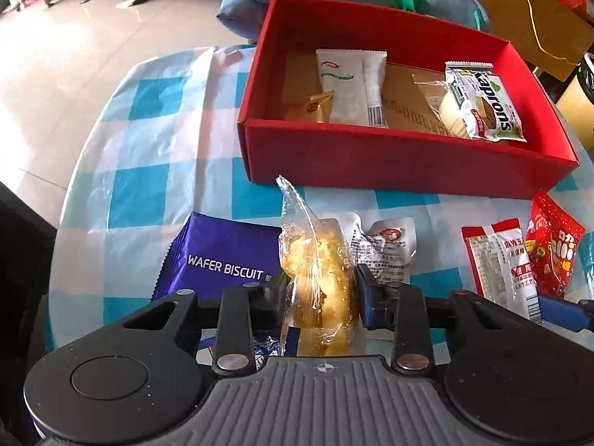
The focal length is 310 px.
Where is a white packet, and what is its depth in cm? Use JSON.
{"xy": [350, 88], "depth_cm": 25.5}
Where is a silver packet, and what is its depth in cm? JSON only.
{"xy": [382, 248], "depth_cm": 19.9}
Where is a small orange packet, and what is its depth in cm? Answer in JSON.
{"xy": [309, 108], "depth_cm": 23.6}
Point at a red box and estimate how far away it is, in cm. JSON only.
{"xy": [407, 161], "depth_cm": 20.3}
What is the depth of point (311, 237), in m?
0.15
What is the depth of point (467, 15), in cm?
33.7
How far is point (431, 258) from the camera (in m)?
0.22
